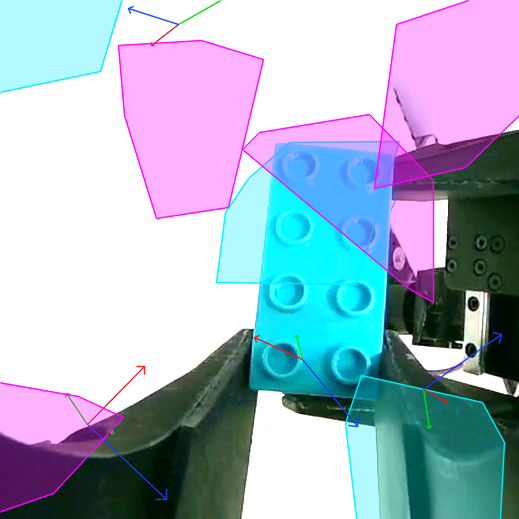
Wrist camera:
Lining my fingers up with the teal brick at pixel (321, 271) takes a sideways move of 0.3 centimetres right.
